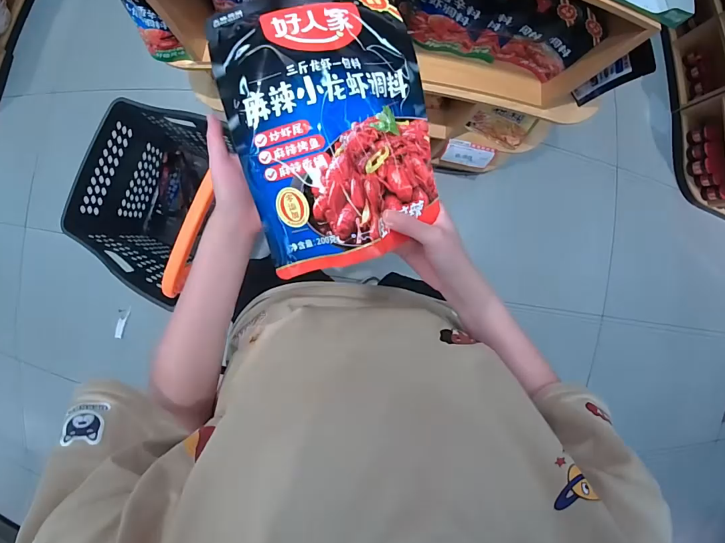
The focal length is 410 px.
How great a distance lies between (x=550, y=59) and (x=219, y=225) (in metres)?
0.655

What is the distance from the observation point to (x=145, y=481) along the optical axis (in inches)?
7.35

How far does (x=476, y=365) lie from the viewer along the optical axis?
32.9 centimetres

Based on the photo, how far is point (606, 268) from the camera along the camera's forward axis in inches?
59.67

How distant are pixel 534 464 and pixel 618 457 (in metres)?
0.081

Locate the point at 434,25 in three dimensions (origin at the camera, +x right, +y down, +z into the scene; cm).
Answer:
(13.8, -43.3, 63.0)

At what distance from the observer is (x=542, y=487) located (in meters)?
0.207

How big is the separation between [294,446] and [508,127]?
99.0 cm

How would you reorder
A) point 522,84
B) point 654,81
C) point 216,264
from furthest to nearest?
point 654,81
point 522,84
point 216,264

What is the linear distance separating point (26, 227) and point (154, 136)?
93.6 centimetres

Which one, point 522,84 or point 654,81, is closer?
point 522,84

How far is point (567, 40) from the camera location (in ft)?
1.813

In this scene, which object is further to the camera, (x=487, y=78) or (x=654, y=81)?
(x=654, y=81)

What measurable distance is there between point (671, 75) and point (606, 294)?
3.833 ft

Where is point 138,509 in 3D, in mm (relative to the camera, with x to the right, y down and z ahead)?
(-111, 125, 163)

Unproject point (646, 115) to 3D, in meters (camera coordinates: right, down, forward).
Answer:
(1.342, -0.701, 1.470)

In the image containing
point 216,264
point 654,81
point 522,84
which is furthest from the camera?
point 654,81

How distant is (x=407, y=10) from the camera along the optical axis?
637 mm

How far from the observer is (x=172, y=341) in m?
0.353

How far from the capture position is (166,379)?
0.346 metres

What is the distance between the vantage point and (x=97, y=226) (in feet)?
3.275

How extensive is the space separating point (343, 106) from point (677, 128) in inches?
78.91
